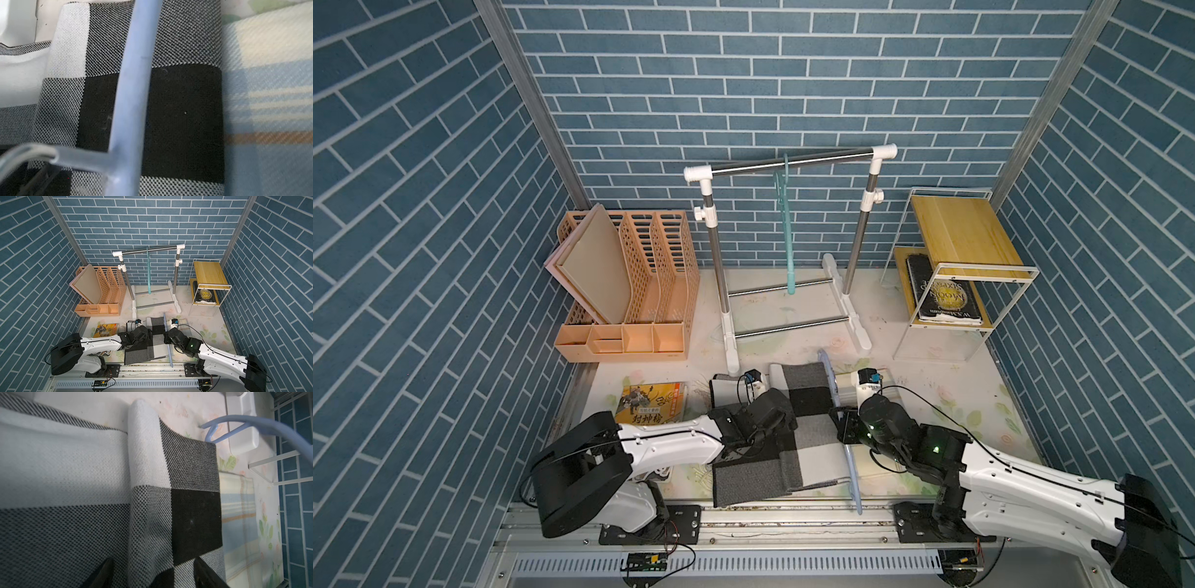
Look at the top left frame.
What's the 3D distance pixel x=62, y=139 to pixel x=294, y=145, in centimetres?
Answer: Around 17.2 centimetres, point to point.
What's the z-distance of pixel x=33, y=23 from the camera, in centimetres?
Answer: About 30.7 centimetres from the camera.
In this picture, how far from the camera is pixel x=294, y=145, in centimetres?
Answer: Somewhere near 17.3 centimetres.
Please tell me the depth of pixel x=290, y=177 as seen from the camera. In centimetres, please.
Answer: It's roughly 16.8 centimetres from the lens.
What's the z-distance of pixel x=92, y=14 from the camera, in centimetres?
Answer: Around 24.9 centimetres.
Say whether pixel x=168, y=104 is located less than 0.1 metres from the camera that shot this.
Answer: Nope
